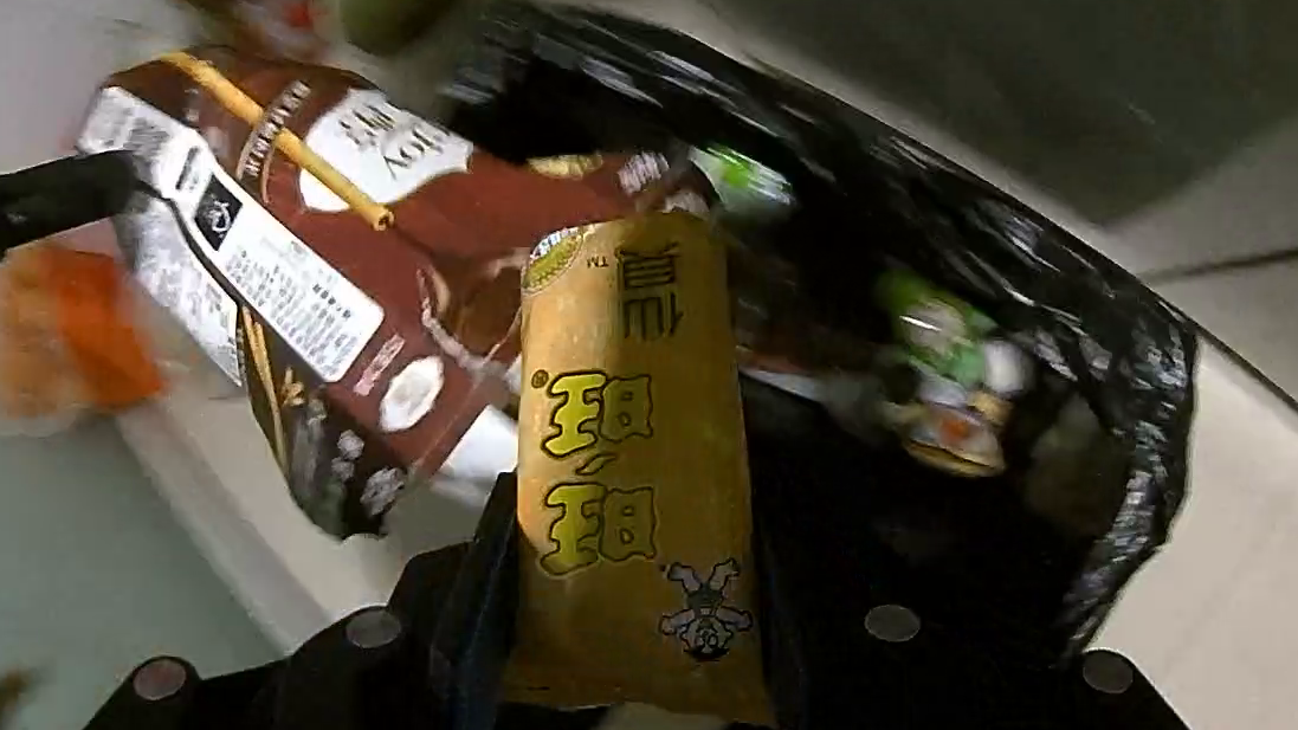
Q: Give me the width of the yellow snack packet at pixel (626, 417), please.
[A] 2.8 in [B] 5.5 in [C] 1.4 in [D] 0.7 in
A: C
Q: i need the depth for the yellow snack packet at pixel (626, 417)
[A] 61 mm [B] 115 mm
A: B
